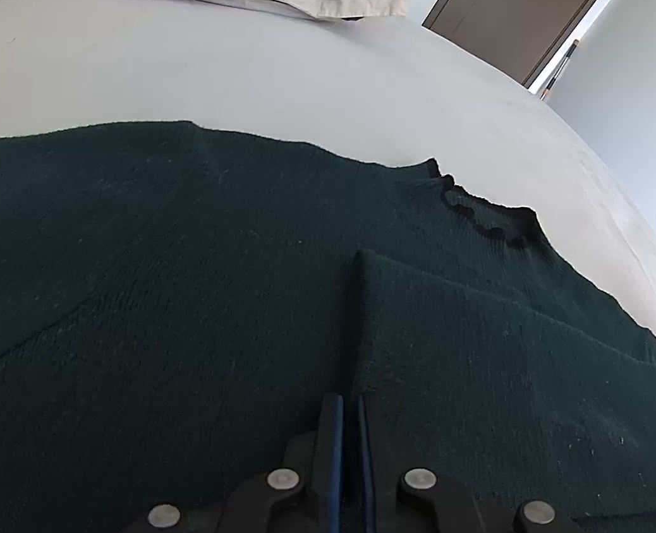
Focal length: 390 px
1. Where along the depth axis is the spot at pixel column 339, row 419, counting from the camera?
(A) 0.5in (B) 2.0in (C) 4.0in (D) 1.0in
C
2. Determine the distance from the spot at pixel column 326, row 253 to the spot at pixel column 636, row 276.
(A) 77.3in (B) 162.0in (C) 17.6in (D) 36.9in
C
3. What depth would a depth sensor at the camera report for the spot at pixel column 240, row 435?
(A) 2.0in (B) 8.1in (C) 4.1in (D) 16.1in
C
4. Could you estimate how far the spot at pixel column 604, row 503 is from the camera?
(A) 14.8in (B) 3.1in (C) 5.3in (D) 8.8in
C
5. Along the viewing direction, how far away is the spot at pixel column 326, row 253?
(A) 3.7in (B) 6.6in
B
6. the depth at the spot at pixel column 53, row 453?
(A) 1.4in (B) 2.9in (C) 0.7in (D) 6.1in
B
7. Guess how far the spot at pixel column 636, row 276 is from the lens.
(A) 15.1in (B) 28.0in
A
